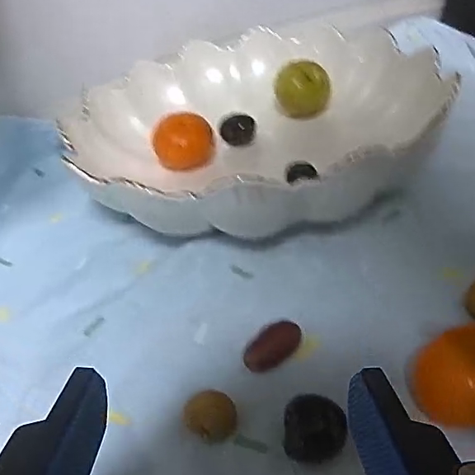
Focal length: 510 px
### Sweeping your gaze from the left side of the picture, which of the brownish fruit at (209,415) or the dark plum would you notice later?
the dark plum

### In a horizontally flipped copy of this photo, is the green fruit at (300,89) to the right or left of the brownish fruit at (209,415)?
left

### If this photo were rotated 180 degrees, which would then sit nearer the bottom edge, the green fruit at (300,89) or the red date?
the green fruit

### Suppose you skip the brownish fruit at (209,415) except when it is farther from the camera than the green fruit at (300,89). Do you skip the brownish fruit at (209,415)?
yes

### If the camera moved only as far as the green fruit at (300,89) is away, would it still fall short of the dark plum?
no

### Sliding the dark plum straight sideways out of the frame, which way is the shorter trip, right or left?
right

